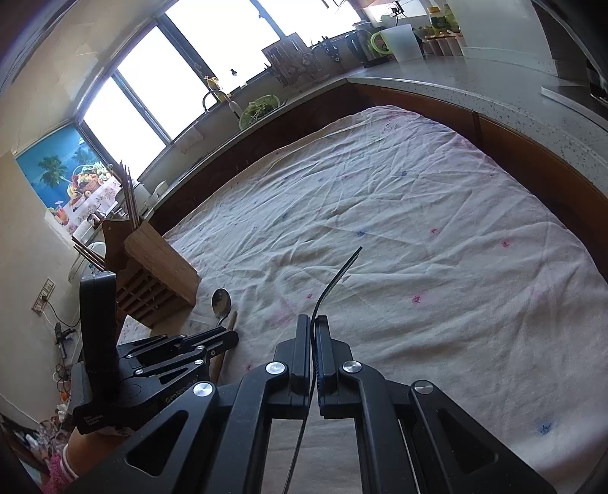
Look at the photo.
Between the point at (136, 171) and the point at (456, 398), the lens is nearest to the point at (456, 398).
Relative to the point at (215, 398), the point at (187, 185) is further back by 116 cm.
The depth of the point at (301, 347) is 9 cm.
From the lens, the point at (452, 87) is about 25 cm away.
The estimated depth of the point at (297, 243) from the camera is 27 cm.
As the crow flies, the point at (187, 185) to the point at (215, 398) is 145 cm.
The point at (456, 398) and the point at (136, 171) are 268 cm apart.
